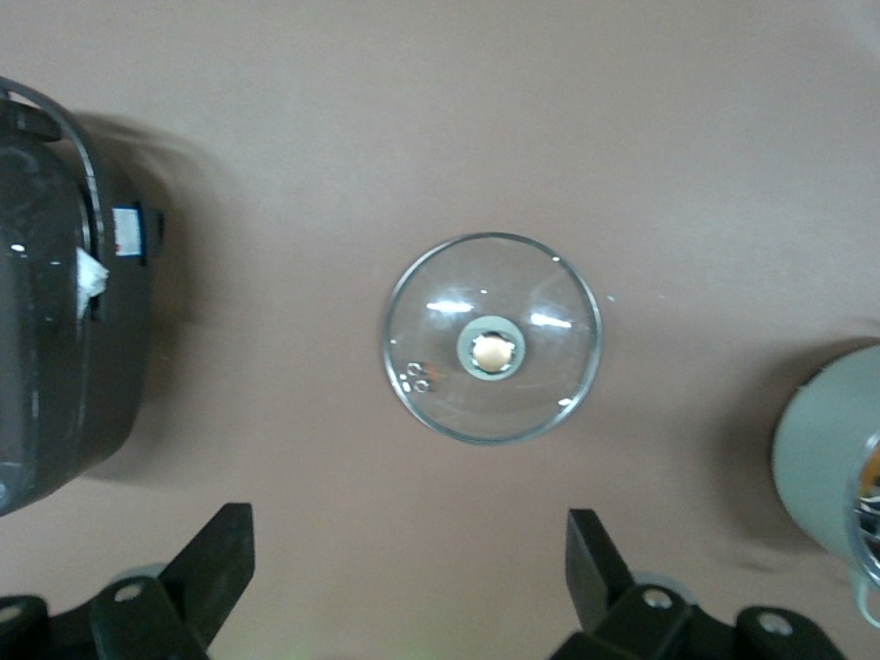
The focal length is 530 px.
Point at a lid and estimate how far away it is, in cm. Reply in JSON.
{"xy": [426, 316], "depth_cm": 59.9}
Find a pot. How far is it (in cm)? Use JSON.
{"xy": [827, 461], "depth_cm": 50.6}
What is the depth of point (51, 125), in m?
0.448
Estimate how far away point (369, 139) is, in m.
0.568
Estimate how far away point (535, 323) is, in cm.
59.6
